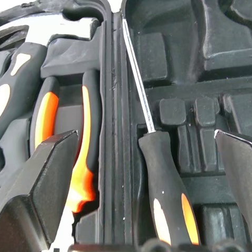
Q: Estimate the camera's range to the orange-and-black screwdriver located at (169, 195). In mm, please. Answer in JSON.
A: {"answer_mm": 119}
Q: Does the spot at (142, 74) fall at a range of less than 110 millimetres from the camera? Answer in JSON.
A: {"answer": false}
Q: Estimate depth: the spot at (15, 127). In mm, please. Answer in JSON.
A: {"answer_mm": 155}
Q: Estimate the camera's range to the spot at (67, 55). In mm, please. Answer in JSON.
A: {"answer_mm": 171}
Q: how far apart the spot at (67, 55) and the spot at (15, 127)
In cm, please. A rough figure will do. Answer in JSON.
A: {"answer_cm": 7}
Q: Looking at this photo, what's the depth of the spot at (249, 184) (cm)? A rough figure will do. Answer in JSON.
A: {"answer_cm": 7}
